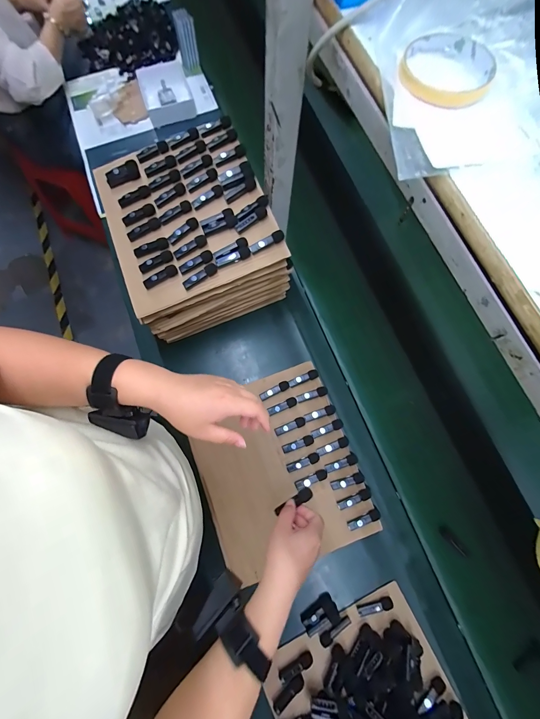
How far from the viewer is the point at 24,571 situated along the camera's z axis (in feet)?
0.573

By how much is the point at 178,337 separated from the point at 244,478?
0.330m

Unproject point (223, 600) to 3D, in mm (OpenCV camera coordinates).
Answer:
(-56, 292, 363)

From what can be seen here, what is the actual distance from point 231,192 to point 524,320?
1.672 ft

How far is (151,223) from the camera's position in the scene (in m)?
0.559

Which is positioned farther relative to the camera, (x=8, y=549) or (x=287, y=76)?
(x=287, y=76)

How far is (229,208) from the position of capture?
1.796 feet

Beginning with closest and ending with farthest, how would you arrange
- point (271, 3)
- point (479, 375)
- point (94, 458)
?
point (94, 458)
point (271, 3)
point (479, 375)

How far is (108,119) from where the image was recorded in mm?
843

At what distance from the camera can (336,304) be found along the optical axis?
29.90 inches

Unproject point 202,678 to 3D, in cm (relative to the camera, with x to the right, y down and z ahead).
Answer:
(-7.0, 33.4, 31.4)

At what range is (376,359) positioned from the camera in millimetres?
793

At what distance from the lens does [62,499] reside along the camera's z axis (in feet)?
0.686

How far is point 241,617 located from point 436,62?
612mm

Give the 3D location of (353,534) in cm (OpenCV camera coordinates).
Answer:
(15.6, 32.5, 55.9)

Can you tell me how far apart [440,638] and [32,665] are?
28.00 inches

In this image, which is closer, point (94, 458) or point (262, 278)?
point (94, 458)

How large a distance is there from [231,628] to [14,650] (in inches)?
10.26

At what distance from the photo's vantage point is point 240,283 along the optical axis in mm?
559

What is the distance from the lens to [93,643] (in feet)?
0.621

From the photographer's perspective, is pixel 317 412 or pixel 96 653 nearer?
pixel 96 653

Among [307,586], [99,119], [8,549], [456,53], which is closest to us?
[8,549]

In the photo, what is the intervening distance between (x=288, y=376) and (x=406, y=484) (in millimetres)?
375
